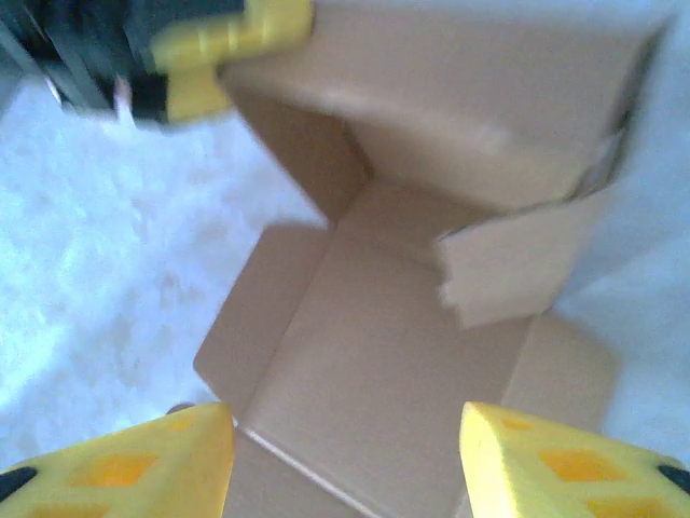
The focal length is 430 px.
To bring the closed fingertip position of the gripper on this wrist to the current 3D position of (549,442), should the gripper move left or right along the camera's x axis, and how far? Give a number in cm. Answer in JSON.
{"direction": "right", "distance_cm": 3.4}

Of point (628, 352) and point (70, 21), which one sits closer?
point (70, 21)

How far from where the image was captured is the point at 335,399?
0.267 meters

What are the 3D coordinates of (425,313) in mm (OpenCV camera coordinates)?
(51, 31, 269)

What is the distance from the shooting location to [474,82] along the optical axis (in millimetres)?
135

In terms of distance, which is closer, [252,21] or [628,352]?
[252,21]

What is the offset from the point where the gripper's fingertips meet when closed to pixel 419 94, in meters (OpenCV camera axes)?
(0.024, -0.091, 0.046)

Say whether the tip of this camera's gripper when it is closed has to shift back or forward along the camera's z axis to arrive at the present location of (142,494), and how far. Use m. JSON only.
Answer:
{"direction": "back", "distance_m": 0.036}

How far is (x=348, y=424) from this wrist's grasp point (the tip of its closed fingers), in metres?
0.178

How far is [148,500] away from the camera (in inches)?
2.23

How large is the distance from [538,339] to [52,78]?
260 mm

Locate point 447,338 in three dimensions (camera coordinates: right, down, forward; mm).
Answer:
(63, 46, 259)

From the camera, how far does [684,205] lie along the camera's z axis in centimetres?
24.4

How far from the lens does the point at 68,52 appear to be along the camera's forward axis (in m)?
0.129

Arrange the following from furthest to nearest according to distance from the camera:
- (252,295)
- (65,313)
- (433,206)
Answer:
(65,313) > (252,295) > (433,206)

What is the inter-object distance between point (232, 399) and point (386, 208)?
170 millimetres

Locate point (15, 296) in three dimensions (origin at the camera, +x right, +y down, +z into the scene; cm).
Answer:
(-30.7, 3.0, 39.0)

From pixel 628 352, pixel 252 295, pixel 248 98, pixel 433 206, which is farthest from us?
pixel 252 295

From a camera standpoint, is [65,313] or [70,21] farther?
[65,313]

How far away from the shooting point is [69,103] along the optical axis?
17.7 centimetres

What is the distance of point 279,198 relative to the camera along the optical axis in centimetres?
33.5

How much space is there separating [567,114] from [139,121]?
0.183 meters

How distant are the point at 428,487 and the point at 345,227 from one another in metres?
0.174

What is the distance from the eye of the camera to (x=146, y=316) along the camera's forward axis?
1.101ft

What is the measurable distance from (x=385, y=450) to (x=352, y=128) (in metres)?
0.195

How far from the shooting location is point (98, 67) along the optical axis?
5.37 inches
